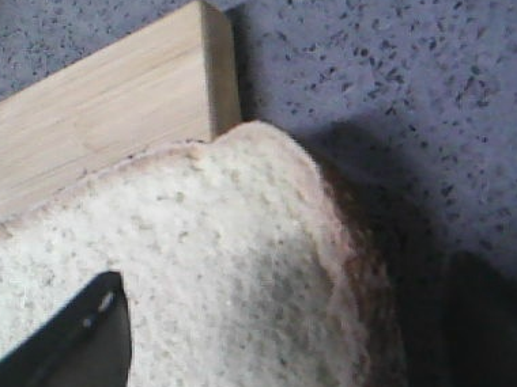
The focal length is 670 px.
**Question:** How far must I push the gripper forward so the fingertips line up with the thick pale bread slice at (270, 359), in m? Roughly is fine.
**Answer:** 0.02 m

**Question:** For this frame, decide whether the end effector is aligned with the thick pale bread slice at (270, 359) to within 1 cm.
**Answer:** No

